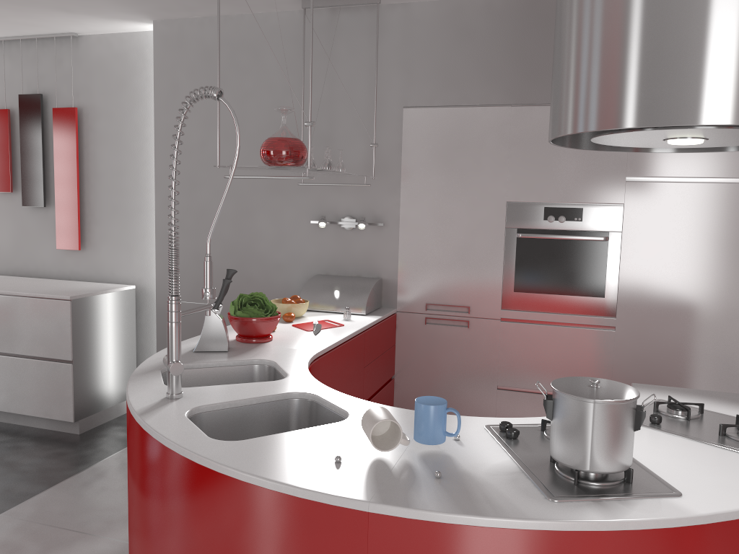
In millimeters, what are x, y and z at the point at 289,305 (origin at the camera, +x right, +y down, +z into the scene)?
(-412, 146, 3276)

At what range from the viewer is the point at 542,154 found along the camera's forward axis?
3.41m

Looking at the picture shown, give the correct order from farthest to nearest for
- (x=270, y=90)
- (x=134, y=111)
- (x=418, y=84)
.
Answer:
(x=134, y=111) → (x=270, y=90) → (x=418, y=84)

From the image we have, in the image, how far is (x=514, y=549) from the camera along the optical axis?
4.09ft

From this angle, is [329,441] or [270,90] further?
[270,90]

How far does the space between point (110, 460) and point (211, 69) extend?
240 cm

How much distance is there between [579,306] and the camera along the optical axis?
11.3ft

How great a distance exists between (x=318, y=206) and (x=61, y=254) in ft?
7.07

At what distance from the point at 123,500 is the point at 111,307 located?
1.49 m

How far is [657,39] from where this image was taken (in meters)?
1.29

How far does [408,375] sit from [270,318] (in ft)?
4.28

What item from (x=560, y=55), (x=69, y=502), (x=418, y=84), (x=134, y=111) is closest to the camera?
(x=560, y=55)

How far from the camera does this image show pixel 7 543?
273 cm

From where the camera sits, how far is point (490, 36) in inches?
135

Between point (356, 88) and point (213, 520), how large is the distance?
109 inches

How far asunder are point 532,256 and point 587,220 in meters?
0.34

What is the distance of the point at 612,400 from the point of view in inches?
52.8

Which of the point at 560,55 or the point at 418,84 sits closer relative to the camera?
the point at 560,55

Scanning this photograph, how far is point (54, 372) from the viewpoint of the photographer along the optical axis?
396 cm

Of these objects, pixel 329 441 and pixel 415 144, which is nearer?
pixel 329 441

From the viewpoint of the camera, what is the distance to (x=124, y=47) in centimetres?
437

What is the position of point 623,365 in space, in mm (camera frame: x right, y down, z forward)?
(1349, 469, 3394)

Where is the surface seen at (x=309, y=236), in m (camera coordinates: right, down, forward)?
(-0.36, -0.25, 3.86)
